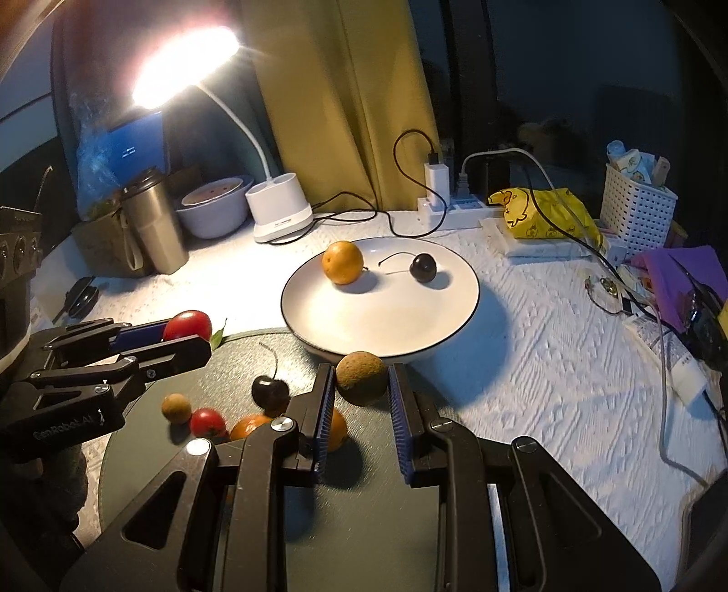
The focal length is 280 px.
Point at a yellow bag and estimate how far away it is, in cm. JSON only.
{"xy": [522, 216], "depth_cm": 28.4}
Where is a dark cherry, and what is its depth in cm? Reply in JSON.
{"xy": [423, 268], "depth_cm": 26.6}
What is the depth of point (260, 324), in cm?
27.1
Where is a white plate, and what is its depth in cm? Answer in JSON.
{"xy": [395, 317], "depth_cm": 24.7}
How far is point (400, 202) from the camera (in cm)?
43.9
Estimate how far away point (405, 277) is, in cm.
29.1
